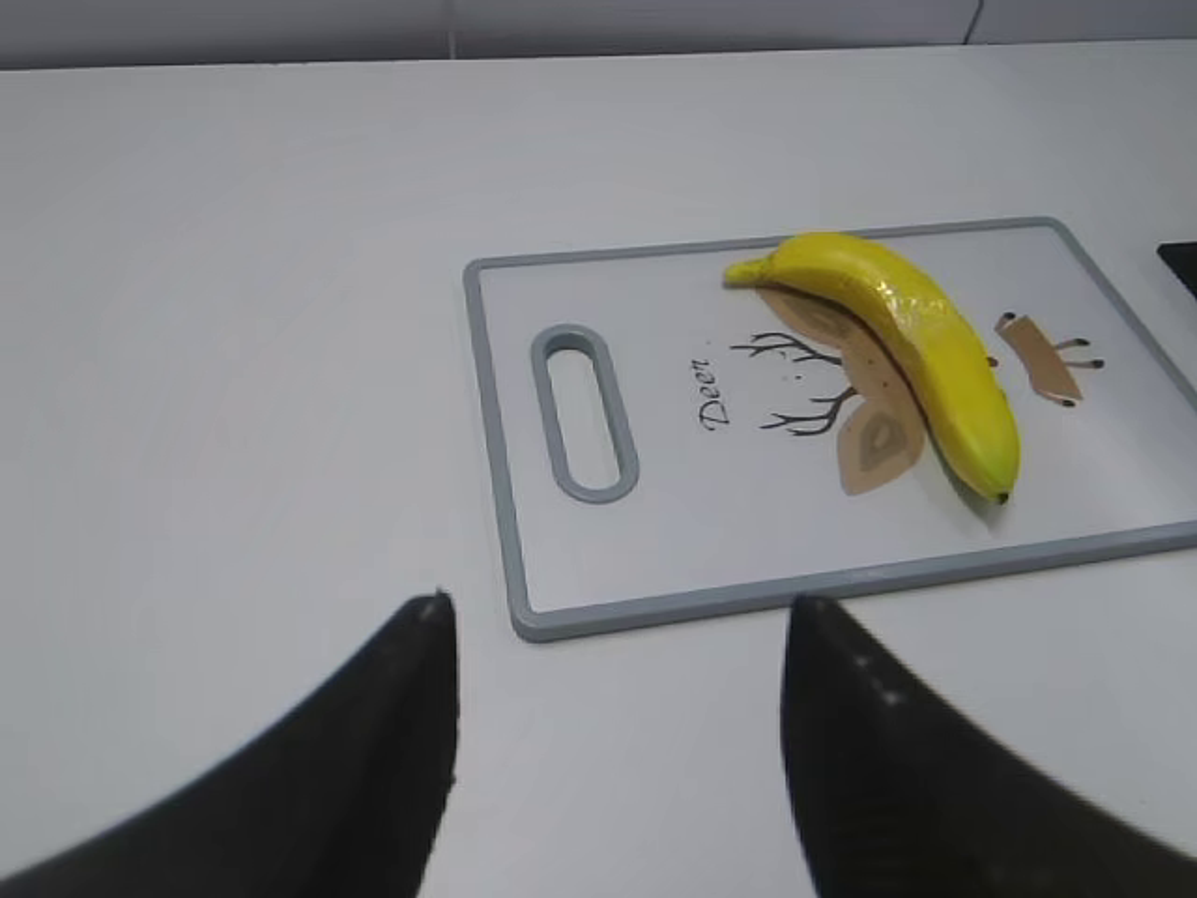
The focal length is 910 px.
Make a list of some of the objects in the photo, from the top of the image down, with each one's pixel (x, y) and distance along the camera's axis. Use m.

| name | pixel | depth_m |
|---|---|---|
| yellow banana | [945, 363] | 0.438 |
| white cutting board | [724, 513] | 0.415 |

